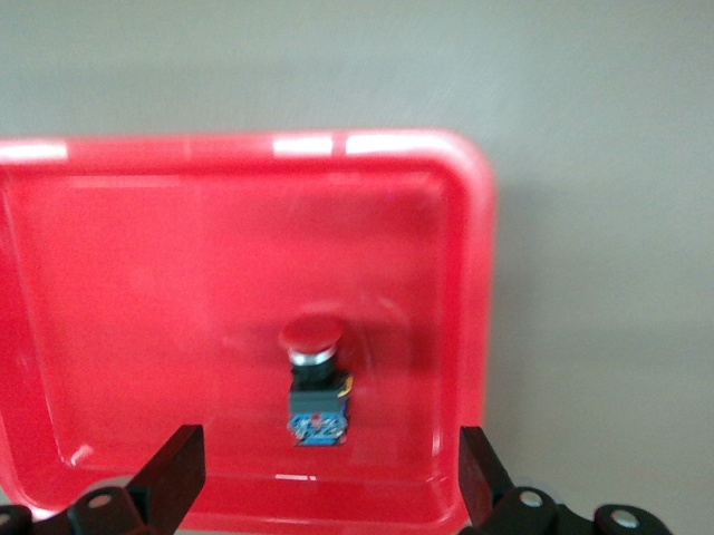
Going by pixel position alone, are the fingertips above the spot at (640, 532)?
yes
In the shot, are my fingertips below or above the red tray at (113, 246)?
below
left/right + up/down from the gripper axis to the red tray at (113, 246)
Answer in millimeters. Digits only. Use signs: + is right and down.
[-156, -68]
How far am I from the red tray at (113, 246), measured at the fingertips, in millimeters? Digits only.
214
